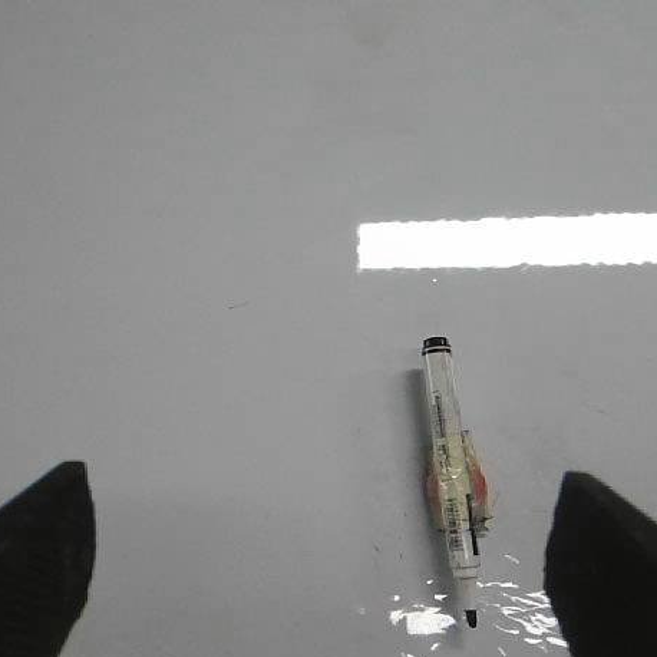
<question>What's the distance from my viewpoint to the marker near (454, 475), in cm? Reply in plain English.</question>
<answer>Depth: 34 centimetres.</answer>
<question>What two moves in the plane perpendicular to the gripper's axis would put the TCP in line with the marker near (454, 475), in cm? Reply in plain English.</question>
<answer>Move 7 centimetres right and 12 centimetres down.</answer>
